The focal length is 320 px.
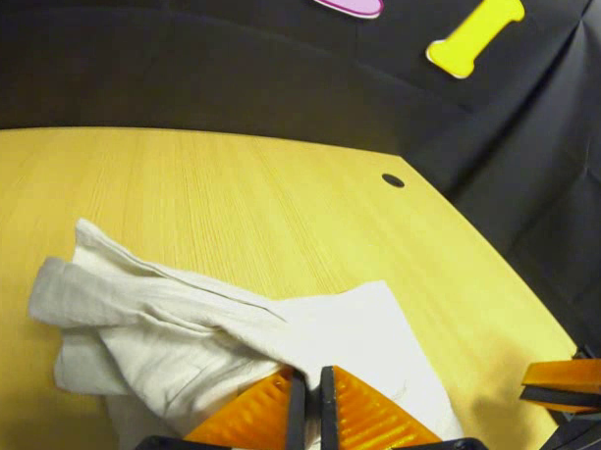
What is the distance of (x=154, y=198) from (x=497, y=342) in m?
0.537

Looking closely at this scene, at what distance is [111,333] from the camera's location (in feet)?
0.500

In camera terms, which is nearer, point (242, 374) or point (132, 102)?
point (242, 374)

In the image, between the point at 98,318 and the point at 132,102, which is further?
the point at 132,102

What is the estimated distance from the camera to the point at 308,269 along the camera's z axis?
36.3cm

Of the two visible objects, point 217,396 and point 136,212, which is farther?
point 136,212

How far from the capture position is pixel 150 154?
43.8 centimetres

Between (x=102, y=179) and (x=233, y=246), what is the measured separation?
8.57 inches

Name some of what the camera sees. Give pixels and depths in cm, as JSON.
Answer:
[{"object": "white trousers", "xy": [179, 331], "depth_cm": 15.1}]

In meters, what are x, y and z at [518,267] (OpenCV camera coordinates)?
(0.616, 0.136, 0.732)

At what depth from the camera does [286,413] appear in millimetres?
97

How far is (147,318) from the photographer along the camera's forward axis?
0.153m

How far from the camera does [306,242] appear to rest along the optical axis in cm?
40.2

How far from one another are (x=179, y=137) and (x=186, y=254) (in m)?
0.277

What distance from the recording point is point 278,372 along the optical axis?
0.443 feet

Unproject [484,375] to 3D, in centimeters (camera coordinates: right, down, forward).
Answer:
(23.1, 21.8, 30.6)

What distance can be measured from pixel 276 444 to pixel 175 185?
397 millimetres

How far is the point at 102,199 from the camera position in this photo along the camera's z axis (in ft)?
1.125
